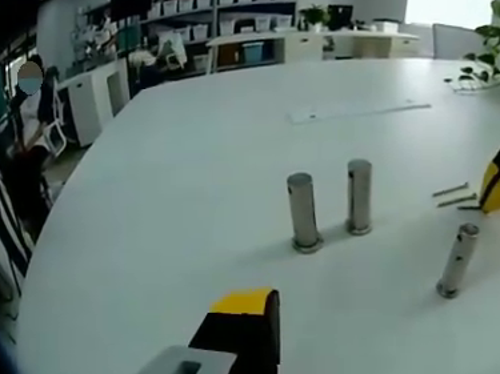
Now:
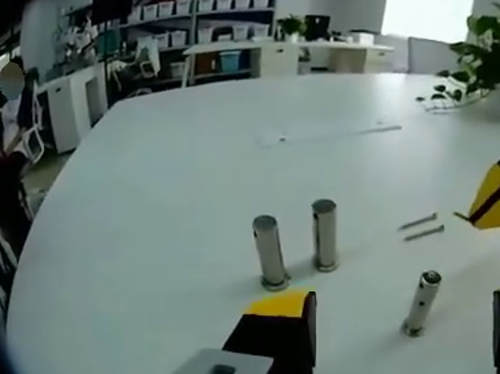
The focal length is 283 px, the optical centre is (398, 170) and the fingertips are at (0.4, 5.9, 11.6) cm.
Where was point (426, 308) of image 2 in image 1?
[464, 265]
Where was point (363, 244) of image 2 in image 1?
[396, 210]
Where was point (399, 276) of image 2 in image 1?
[432, 241]
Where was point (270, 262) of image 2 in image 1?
[302, 223]
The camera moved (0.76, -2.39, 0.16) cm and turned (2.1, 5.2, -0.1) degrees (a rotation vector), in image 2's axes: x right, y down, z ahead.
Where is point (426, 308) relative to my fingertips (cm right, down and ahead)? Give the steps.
Same point in image 1: (464, 265)
Lens distortion: too large to triangulate
Depth ≈ 17.6 cm
Right of the camera ≈ 2.0 cm
Down from the camera ≈ 9.4 cm
Offset = (right, down, depth) - fingertips = (2.0, 9.4, 17.6) - (0.4, 5.9, 11.6) = (1.6, 3.5, 6.0) cm
Between the fingers? no
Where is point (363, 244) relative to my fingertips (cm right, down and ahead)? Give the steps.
Same point in image 1: (396, 210)
Lens distortion: too large to triangulate
Depth ≈ 27.5 cm
Right of the camera ≈ -3.5 cm
Down from the camera ≈ 7.4 cm
Offset = (right, down, depth) - fingertips = (-3.5, 7.4, 27.5) - (0.4, 5.9, 11.6) = (-3.9, 1.5, 15.9) cm
Between the fingers? no
